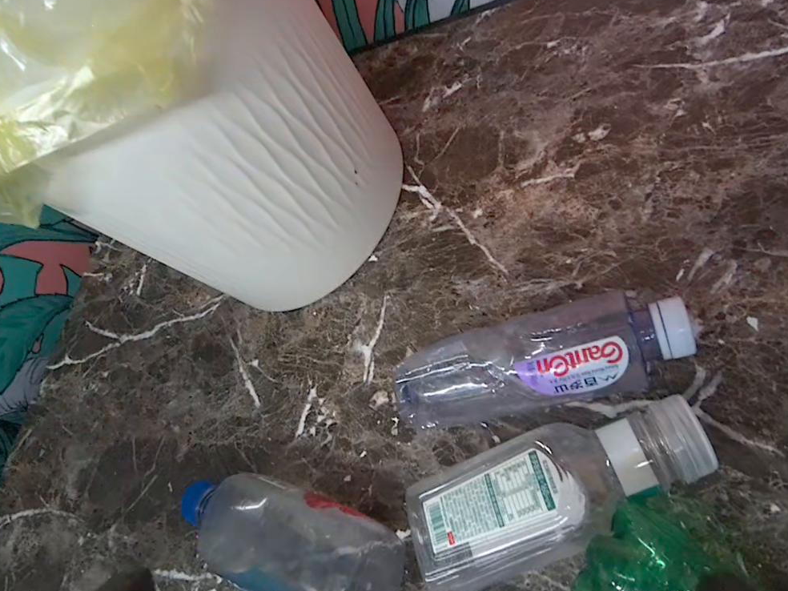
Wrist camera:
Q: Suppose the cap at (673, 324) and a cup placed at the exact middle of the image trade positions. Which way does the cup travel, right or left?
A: Right.
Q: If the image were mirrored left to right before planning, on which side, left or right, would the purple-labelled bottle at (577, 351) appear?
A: Left.
